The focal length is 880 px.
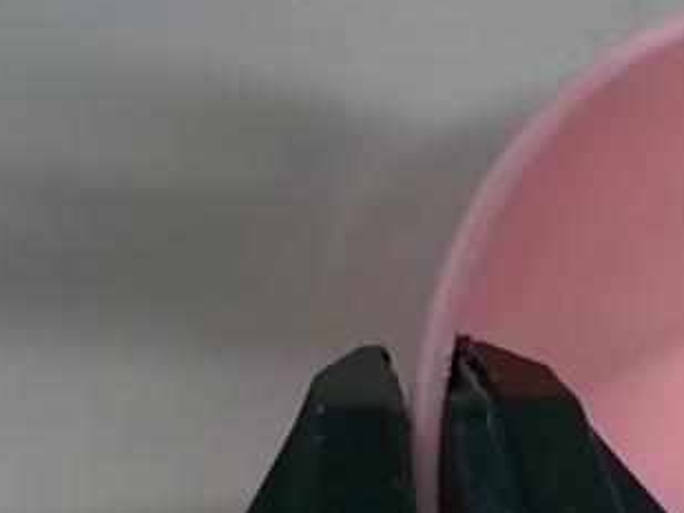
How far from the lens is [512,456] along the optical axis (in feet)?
0.23

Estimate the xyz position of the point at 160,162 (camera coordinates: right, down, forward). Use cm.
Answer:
(-2.9, -1.5, 14.2)

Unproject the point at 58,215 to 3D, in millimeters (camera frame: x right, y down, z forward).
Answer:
(-43, -6, 132)

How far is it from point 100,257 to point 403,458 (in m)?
0.08

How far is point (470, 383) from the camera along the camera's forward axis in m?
0.08

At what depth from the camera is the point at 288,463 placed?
0.07 metres

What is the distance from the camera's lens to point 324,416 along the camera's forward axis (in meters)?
0.07

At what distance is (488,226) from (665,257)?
1.88 inches

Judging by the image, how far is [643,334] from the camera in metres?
0.13

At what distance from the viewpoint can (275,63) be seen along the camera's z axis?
0.516 ft

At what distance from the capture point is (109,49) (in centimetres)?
14.2

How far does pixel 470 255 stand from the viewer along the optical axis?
9.0 cm

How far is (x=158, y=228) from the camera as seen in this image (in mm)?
138

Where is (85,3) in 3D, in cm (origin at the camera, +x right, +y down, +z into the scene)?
(-4.2, -4.1, 14.2)
